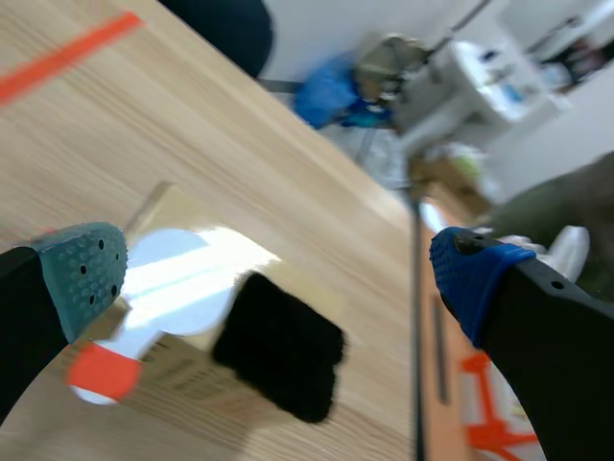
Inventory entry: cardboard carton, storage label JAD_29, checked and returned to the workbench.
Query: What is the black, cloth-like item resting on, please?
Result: On a cardboard box
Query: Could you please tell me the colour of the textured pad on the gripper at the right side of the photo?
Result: Blue
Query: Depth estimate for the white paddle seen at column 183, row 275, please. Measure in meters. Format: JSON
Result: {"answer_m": 0.239}
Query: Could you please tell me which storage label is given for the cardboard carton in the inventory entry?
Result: The storage label given for the carton is JAD_29.
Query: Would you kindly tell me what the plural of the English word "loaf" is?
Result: The plural of "loaf" is "loaves".
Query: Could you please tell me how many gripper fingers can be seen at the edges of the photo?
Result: Two
